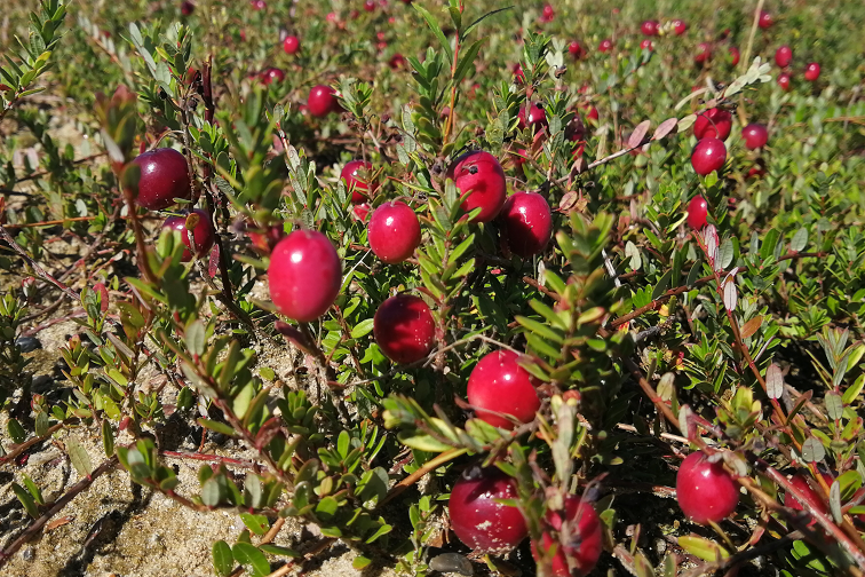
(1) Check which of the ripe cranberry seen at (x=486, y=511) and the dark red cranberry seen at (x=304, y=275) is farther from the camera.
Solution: ripe cranberry
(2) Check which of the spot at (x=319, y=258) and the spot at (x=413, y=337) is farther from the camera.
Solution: spot at (x=413, y=337)
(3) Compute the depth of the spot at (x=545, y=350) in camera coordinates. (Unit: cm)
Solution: 15.3
